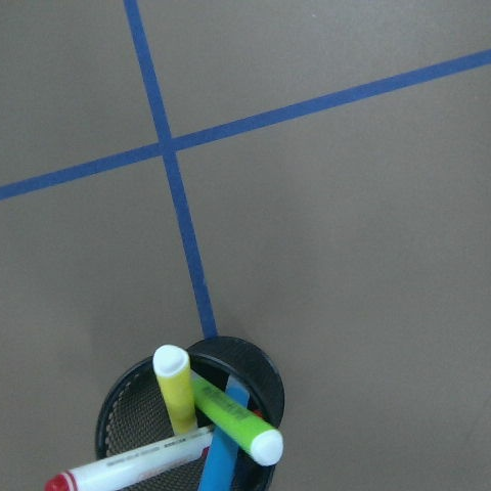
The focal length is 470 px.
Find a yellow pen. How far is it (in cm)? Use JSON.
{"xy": [176, 390], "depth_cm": 21.9}
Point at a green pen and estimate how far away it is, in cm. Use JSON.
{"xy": [233, 415], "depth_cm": 22.1}
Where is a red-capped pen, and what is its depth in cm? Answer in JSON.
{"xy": [132, 466], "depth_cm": 22.2}
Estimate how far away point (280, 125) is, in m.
0.333
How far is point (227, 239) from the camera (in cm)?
33.0
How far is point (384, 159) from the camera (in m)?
0.324
